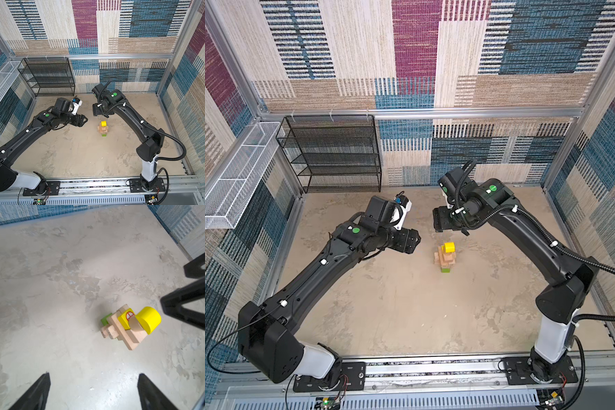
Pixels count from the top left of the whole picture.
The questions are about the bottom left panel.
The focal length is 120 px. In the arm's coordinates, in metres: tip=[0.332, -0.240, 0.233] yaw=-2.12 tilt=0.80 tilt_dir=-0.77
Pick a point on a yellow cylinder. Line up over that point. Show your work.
Yellow cylinder: pixel (148, 319)
Where the gripper would land: (73, 350)
Error right in the picture: about 0.104 m
Error up in the picture: about 0.051 m
Picture right, in the arm's axes = (cos(yaw), sin(yaw)) = (cos(-2.12), sin(-2.12)) = (-0.522, -0.853)
Picture up, in the arm's axes = (-sin(yaw), cos(yaw)) = (0.853, -0.522)
Move = error right * picture right + error up * picture up = 0.104 * (-0.522, -0.853) + 0.051 * (0.853, -0.522) = (-0.011, -0.115) m
New position = tip + move = (0.332, -0.240) + (-0.011, -0.115) = (0.321, -0.355) m
Distance to move = sqrt((-0.011)^2 + (-0.115)^2) = 0.116 m
Lined up already (within 0.02 m)? 0.116 >= 0.02, so no
